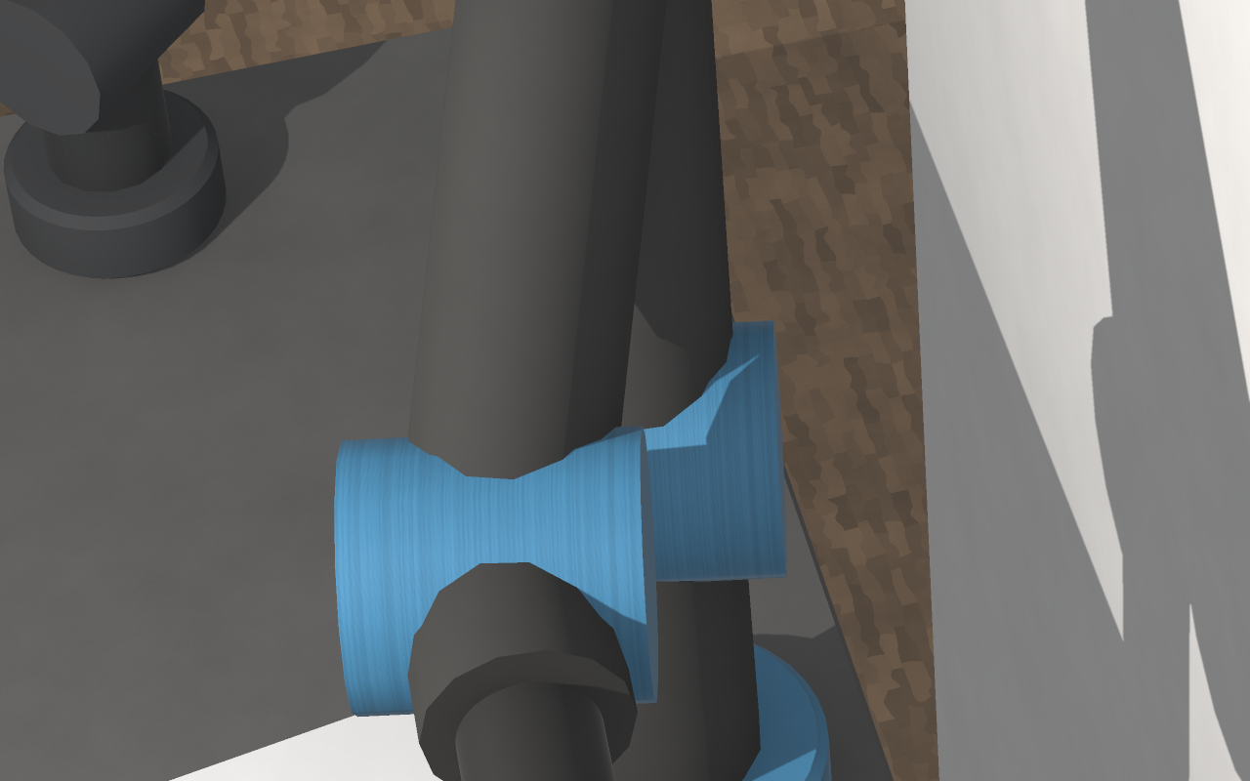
From where this photo was taken, how far away is the spot at pixel 125,259?
(A) 5.8 m
(B) 1.4 m
(C) 3.7 m
(D) 2.3 m
Answer:
D
how much farther is the spot at pixel 879,700 compared to the spot at pixel 1020,700
Roughly is fine.
Answer:
0.5 m
Where along the depth axis is the spot at pixel 630,234, counting from the camera?
(A) 1.8 m
(B) 6.0 m
(C) 3.3 m
Answer:
A
Which object has the greater depth, the spot at pixel 393,191 or the spot at pixel 623,198?
(A) the spot at pixel 623,198
(B) the spot at pixel 393,191
Answer:
B
Please tell me the depth of the spot at pixel 1062,28 as seen from the camera.
(A) 1.0 m
(B) 2.1 m
Answer:
B
Give an estimate of the distance between the spot at pixel 1062,28 and the spot at pixel 125,259.
(A) 0.7 m
(B) 0.4 m
(C) 0.3 m
(D) 0.2 m
Answer:
B
Distance from the spot at pixel 879,700 to the spot at pixel 623,198?
(A) 1.3 m
(B) 1.9 m
Answer:
A
